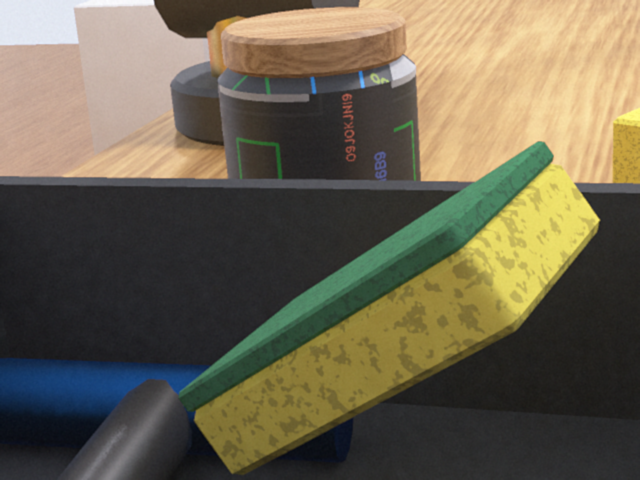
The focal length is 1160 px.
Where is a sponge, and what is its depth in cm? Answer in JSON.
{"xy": [396, 312], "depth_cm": 24.6}
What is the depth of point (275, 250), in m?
0.36
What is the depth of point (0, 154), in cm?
346.6
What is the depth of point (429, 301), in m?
0.24
